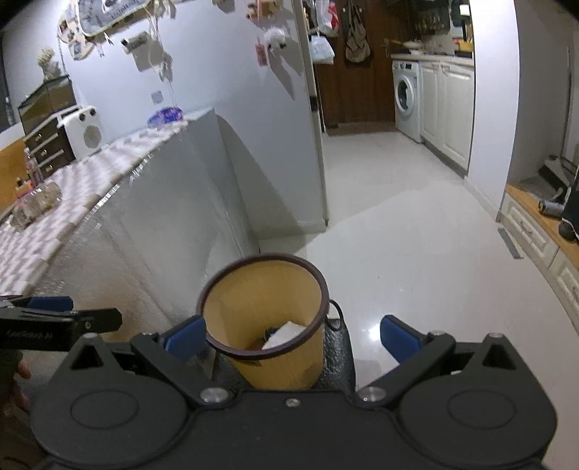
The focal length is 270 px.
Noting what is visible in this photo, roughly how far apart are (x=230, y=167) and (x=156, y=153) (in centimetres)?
56.1

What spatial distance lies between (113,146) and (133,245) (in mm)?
653

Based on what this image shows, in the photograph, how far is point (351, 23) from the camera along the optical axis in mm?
2145

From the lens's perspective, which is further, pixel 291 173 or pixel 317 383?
pixel 291 173

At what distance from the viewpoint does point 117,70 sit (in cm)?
84.0

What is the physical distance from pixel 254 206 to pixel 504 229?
1.424m

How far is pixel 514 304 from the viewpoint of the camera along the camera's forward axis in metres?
0.863

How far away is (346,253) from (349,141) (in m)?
1.715

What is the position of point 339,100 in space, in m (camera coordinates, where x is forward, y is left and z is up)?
(2.777, -0.511, 1.765)

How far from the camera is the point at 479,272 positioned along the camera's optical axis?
1.042m

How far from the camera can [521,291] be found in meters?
0.901

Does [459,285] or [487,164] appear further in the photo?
[487,164]

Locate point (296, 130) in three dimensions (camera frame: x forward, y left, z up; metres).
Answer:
(1.107, -0.005, 0.531)

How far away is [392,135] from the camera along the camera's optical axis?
2567mm

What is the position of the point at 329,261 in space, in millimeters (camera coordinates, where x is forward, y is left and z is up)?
(1265, -160, -49)

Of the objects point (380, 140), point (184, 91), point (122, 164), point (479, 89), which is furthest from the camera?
point (380, 140)

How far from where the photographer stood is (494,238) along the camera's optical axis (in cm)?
118.0

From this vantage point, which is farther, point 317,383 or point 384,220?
point 384,220

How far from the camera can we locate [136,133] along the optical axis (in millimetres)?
1001

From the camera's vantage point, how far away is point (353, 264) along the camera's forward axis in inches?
48.38

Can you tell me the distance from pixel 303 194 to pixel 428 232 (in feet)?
2.282

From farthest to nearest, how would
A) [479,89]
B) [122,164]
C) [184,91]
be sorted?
1. [479,89]
2. [184,91]
3. [122,164]

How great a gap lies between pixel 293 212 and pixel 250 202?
228 millimetres
